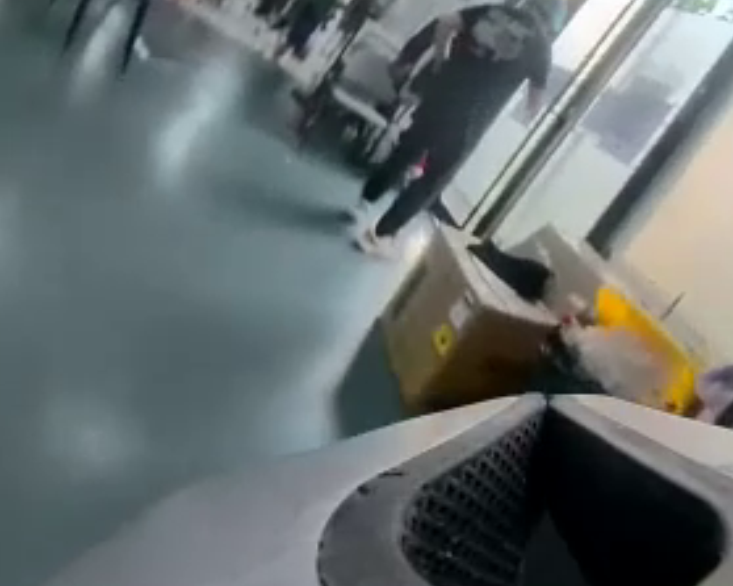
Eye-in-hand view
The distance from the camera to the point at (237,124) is 2.35 meters.
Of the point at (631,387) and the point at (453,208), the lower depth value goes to the point at (631,387).
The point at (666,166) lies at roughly 1.43 meters from the camera.
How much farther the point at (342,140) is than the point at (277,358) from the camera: 1.96 meters.
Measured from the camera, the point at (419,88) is 2.62 meters away.
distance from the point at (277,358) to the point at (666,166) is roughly 1.81 meters
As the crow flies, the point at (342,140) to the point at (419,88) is 0.84 meters.
